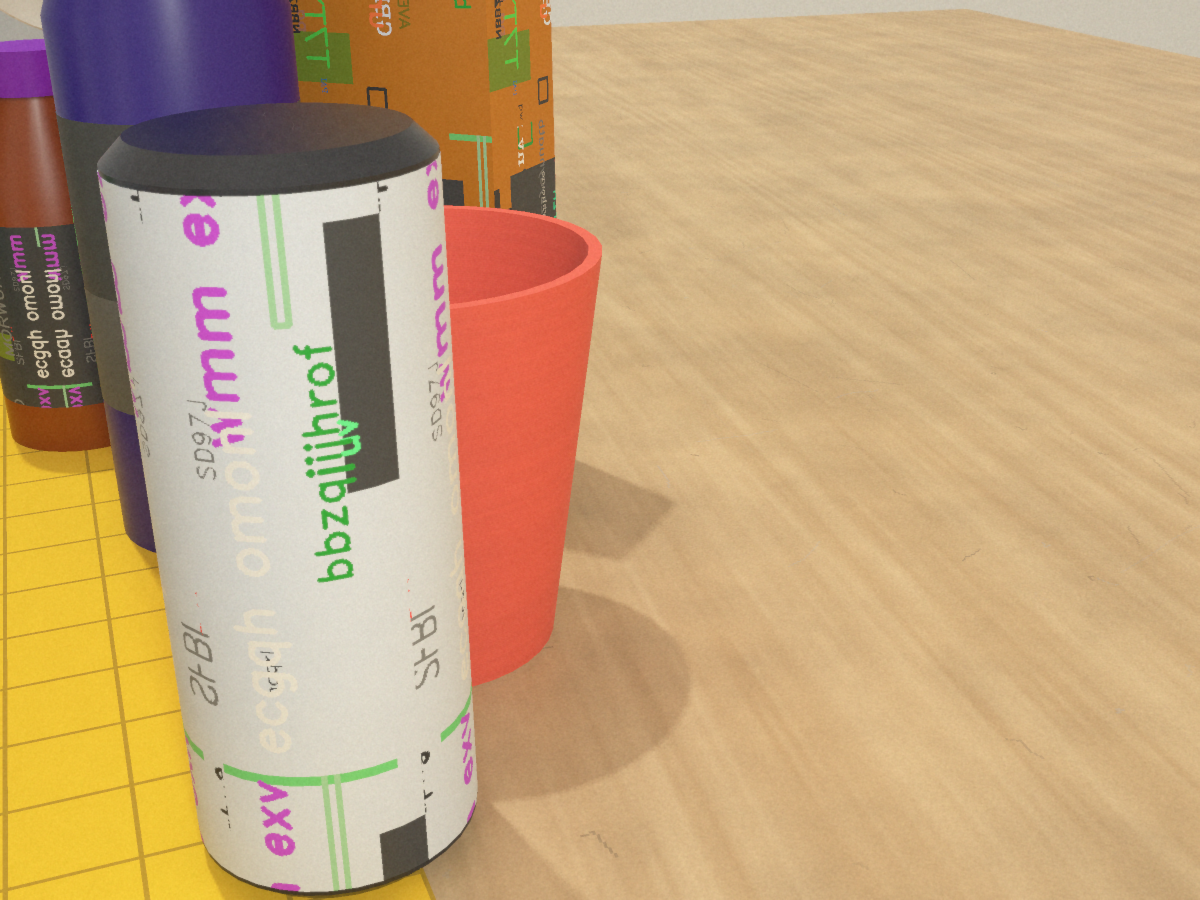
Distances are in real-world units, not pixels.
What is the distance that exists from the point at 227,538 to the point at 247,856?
6.4 centimetres

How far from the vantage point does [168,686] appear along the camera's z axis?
32.0 cm

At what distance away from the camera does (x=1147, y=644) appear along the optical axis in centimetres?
33.1

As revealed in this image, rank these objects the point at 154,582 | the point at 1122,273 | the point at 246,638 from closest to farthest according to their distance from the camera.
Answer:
1. the point at 246,638
2. the point at 154,582
3. the point at 1122,273

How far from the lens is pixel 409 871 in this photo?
0.254 metres

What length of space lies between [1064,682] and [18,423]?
323mm

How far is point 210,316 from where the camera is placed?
20.7 cm

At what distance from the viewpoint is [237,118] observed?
0.229 metres

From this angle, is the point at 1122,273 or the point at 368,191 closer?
the point at 368,191

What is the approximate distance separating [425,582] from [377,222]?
0.206 ft

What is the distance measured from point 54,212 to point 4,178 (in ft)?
0.054

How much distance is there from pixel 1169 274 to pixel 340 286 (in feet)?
1.625

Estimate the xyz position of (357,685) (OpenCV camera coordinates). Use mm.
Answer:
(-40, 39, 234)

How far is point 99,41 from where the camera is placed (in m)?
0.325

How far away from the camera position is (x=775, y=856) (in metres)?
0.264

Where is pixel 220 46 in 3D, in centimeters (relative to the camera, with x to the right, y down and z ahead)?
(-8.9, -9.5, 33.0)

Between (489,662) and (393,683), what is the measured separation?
8.0 centimetres

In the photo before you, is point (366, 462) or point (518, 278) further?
point (518, 278)

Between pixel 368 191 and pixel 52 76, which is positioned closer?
pixel 368 191

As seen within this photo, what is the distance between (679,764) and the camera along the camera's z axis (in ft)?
0.953

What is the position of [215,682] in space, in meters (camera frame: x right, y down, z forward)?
(-0.064, 0.039, 0.236)

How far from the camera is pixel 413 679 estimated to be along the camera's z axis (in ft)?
0.790

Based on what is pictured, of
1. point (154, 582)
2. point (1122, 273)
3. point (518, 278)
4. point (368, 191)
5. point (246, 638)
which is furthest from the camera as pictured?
point (1122, 273)
